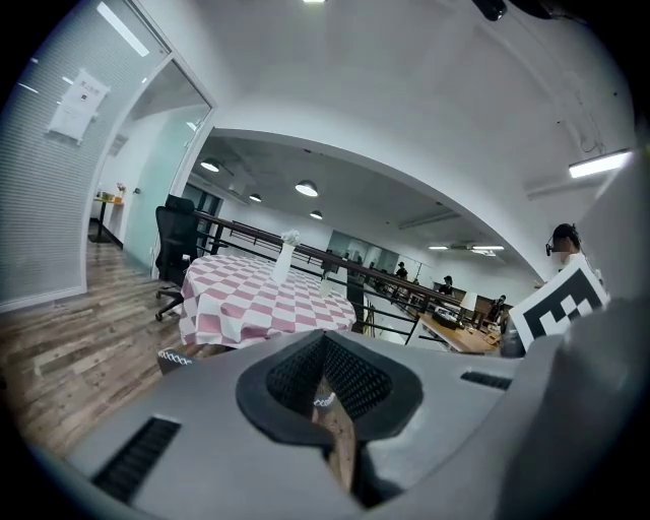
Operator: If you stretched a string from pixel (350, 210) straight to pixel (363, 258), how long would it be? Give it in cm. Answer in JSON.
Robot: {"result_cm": 218.1}
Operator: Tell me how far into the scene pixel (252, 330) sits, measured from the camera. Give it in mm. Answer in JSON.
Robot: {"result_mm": 428}
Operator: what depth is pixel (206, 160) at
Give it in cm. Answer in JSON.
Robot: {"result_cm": 282.3}
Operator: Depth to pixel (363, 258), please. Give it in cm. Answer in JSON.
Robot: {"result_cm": 673.8}
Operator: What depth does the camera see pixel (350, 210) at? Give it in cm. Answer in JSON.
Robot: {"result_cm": 599.9}
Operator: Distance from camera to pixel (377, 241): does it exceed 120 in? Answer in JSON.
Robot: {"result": true}
